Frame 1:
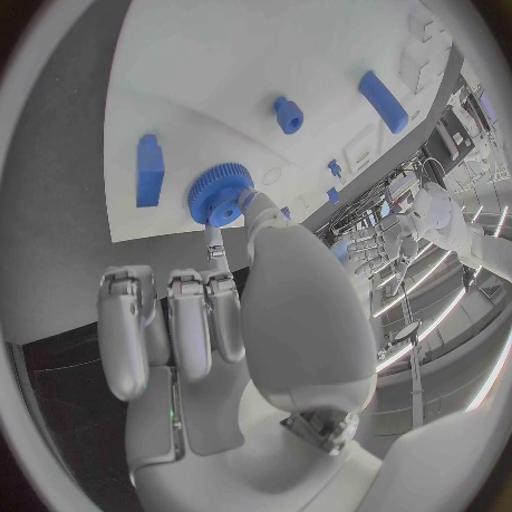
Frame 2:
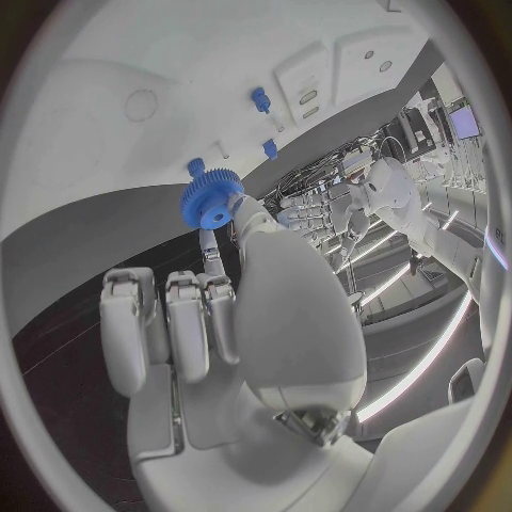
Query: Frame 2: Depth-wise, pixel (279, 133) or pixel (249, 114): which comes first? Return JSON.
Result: {"result": "pixel (249, 114)"}
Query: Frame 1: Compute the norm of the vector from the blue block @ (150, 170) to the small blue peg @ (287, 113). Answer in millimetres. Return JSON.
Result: {"result_mm": 68}
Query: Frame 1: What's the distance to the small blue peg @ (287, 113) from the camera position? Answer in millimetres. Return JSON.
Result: {"result_mm": 62}
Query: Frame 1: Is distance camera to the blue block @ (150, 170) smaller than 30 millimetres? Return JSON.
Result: {"result": false}
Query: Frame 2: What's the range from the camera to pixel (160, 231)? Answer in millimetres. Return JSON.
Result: {"result_mm": 315}
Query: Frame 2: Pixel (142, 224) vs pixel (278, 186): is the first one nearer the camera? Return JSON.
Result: {"result": true}
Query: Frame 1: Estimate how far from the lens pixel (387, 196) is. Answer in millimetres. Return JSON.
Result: {"result_mm": 709}
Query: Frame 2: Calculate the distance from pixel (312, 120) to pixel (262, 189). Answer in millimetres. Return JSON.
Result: {"result_mm": 361}
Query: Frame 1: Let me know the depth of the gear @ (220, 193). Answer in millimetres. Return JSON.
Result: {"result_mm": 111}
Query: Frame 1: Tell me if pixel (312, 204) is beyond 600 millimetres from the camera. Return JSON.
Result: {"result": false}
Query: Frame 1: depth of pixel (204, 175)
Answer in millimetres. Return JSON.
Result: {"result_mm": 102}
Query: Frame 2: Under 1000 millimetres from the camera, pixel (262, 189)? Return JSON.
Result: {"result": true}
